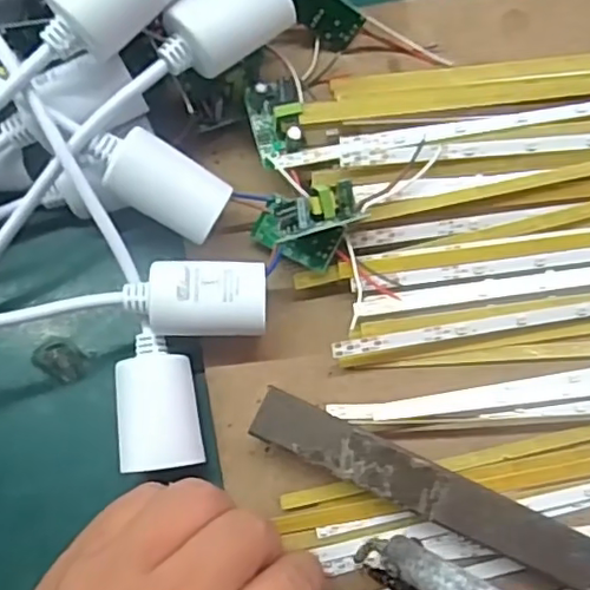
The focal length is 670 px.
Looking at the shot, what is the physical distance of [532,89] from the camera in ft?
0.917

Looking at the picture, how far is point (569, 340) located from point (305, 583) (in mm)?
144

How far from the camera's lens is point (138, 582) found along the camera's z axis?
0.622 ft

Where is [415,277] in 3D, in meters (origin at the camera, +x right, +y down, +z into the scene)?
(0.049, -0.006, 0.268)

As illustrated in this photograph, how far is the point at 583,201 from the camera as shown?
0.874 ft

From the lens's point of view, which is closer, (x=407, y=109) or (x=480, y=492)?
(x=480, y=492)

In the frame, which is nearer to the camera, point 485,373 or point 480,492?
point 480,492

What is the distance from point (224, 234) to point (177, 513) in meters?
0.129

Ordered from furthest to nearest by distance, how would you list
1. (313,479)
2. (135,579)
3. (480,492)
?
(313,479) → (480,492) → (135,579)

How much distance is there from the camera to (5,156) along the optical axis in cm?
28.4

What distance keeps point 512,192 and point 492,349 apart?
6.5 cm

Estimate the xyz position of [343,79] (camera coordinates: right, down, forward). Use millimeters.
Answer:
(23, -95, 310)

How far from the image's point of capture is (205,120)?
0.299 meters

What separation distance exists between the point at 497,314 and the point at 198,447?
131 millimetres

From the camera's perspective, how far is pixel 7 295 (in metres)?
0.305

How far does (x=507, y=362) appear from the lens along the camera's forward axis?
0.866ft

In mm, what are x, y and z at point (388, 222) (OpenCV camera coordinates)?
(39, -28, 272)

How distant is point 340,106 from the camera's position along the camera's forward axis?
0.282m

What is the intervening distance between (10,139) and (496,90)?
0.638 feet

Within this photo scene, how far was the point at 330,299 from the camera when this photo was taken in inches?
11.09

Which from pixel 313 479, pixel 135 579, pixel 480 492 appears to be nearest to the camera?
pixel 135 579

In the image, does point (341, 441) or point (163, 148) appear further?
point (163, 148)
